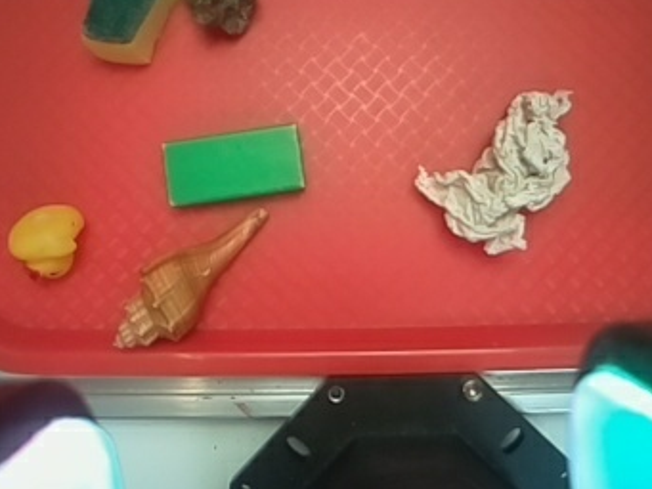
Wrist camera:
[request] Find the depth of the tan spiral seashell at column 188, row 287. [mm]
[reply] Around 264 mm
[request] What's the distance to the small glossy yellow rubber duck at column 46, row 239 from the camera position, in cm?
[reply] Around 27.1 cm
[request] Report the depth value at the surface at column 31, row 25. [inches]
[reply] Around 11.5 in
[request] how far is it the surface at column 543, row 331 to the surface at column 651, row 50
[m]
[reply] Around 0.142 m
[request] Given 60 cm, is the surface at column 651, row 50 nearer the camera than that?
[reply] Yes
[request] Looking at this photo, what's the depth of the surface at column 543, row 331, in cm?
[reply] Around 27.7 cm
